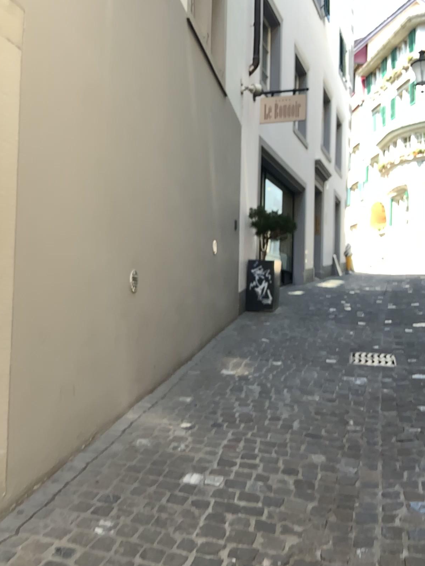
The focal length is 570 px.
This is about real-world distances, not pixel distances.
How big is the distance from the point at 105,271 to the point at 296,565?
192 cm

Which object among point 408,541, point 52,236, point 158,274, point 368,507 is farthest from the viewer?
point 158,274

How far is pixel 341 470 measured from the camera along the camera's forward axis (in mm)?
2879

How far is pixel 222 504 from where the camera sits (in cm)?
251

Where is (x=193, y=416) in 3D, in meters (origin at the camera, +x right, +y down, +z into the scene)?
(-0.12, 0.85, 3.64)

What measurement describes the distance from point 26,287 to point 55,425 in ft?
2.41

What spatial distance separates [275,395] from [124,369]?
1.15m

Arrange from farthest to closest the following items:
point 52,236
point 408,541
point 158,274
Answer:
point 158,274
point 52,236
point 408,541

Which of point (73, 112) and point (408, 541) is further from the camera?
point (73, 112)

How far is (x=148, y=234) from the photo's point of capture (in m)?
4.14

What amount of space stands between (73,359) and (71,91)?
1372mm

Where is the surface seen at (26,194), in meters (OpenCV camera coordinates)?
(-0.83, -0.39, 2.52)

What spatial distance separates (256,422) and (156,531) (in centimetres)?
138

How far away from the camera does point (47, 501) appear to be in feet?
8.11

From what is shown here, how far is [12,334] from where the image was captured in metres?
2.44

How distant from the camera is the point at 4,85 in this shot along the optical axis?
2.34 metres

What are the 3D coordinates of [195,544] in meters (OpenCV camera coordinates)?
(-0.06, 1.00, 2.20)

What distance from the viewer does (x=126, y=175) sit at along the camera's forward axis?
3.66m

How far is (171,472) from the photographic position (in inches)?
111

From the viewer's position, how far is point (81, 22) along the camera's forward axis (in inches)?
116

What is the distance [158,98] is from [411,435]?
2.93 meters

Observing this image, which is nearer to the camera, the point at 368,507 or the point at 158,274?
the point at 368,507

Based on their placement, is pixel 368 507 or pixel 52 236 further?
pixel 52 236
